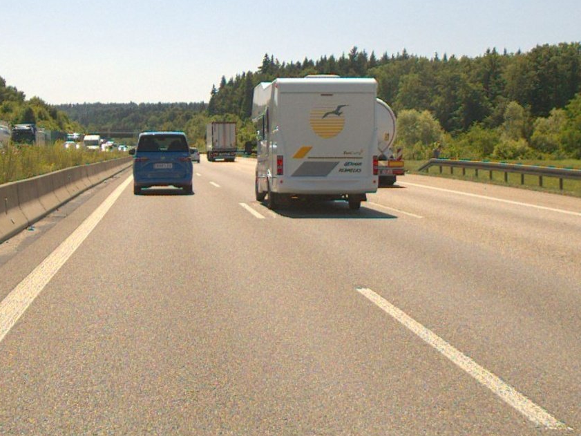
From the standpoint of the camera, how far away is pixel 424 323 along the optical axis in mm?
9791

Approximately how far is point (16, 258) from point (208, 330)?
6.35 m

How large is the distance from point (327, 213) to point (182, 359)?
657 inches

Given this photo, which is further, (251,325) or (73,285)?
(73,285)

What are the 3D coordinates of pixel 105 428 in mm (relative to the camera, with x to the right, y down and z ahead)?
(-998, 1080, 6018)

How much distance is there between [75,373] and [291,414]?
1.73 metres

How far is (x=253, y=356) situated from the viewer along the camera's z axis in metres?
8.12

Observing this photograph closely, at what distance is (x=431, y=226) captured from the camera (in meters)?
21.0

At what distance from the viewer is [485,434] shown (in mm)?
6121

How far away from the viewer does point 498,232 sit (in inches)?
774

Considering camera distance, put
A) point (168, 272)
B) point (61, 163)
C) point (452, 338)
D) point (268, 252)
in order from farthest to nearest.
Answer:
point (61, 163)
point (268, 252)
point (168, 272)
point (452, 338)

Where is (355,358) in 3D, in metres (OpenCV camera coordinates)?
(0.46, 0.95, 8.14)

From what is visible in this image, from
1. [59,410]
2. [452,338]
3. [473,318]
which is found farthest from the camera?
[473,318]

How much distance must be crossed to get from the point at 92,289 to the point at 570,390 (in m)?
5.78

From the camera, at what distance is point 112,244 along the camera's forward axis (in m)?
16.9

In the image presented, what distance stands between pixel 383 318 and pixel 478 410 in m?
3.42

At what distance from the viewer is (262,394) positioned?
22.4ft

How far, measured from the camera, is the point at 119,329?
9192mm

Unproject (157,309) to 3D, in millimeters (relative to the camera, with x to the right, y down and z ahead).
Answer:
(-1228, 804, 10258)

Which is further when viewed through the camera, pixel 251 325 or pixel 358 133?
pixel 358 133

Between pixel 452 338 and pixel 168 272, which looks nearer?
pixel 452 338

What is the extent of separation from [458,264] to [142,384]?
8061mm

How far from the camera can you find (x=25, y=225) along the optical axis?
20560mm
